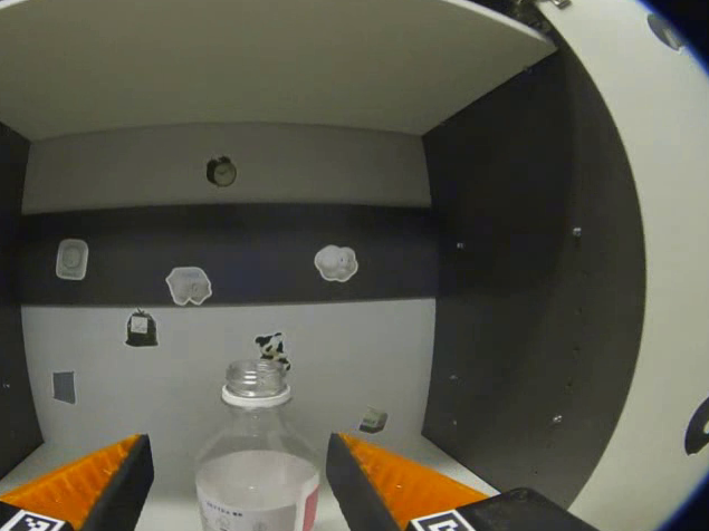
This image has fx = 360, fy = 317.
**Question:** distance from camera to pixel <145, 511>? No need to be exact. Reply in plain English.
**Answer:** Maybe 19 cm.

**Question:** distance from camera to pixel <142, 100>? No need to be exact. Reply in plain English.
**Answer:** Maybe 26 cm.

**Question:** distance from camera to pixel <240, 518>? No need to be exact. Reply in plain English.
**Answer:** Maybe 11 cm.

